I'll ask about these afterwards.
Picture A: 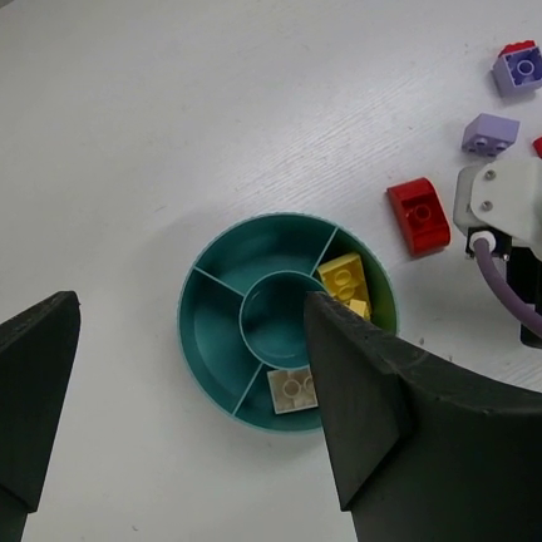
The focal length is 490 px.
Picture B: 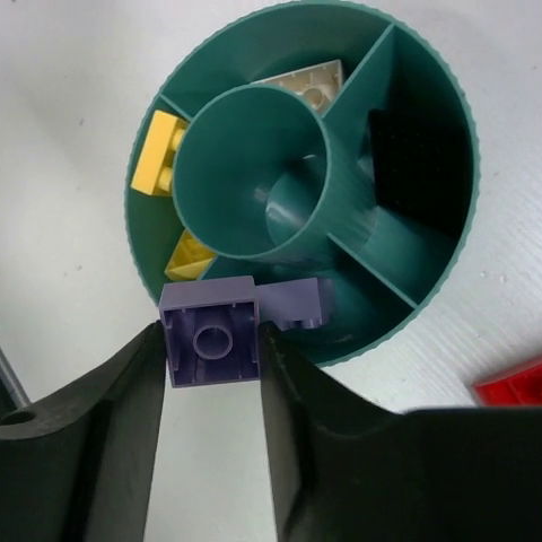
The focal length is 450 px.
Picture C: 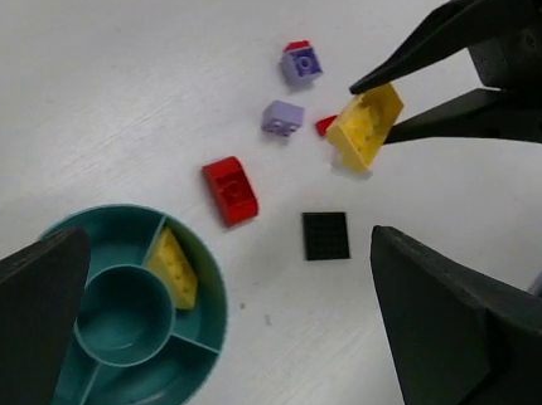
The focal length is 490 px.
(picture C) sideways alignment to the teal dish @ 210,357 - left by 0.7 inches
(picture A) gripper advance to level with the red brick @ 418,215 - 7.8 inches
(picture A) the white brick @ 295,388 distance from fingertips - 9.5 inches
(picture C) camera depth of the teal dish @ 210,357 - 13.6 inches
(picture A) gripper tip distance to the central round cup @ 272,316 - 10.1 inches
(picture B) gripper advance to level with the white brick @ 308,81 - 5.2 inches
